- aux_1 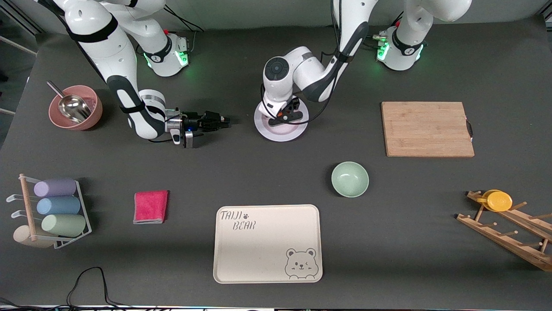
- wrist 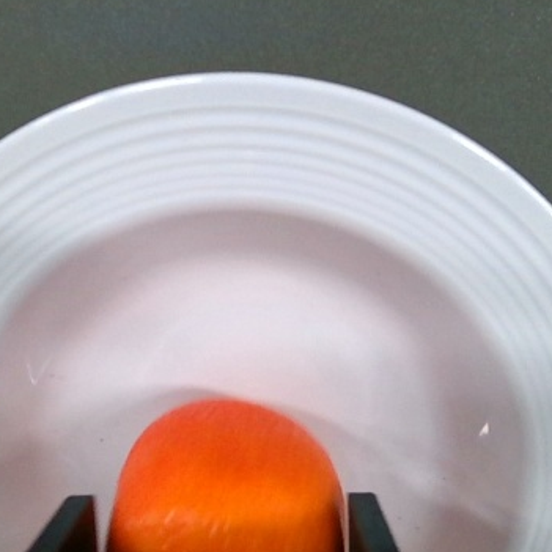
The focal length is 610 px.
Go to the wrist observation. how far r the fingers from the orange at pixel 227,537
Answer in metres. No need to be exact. approximately 0.04 m
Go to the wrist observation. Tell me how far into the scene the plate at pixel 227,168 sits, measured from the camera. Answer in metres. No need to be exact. approximately 0.15 m
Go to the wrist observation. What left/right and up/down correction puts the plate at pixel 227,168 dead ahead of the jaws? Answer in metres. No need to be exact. right: 0.00 m / up: 0.10 m
